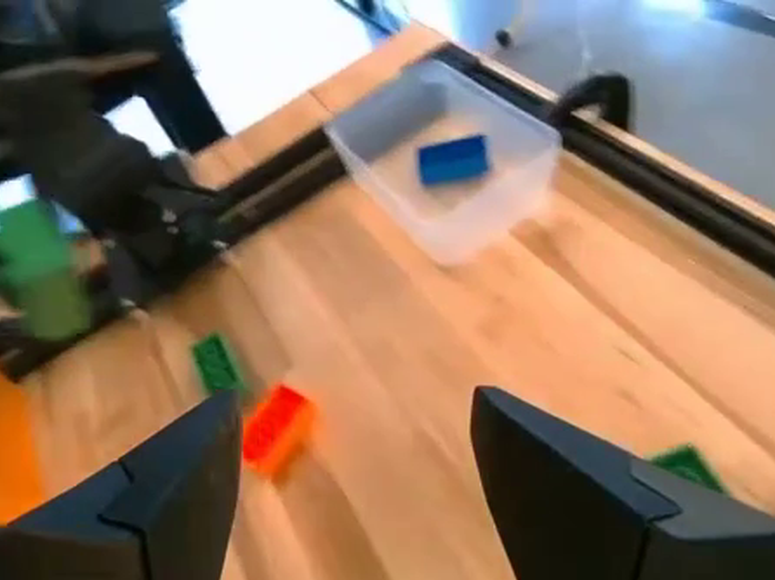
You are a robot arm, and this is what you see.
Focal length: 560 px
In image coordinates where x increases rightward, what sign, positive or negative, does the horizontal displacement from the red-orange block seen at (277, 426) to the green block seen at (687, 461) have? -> Positive.
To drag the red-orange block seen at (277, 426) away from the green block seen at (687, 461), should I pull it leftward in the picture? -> Yes.
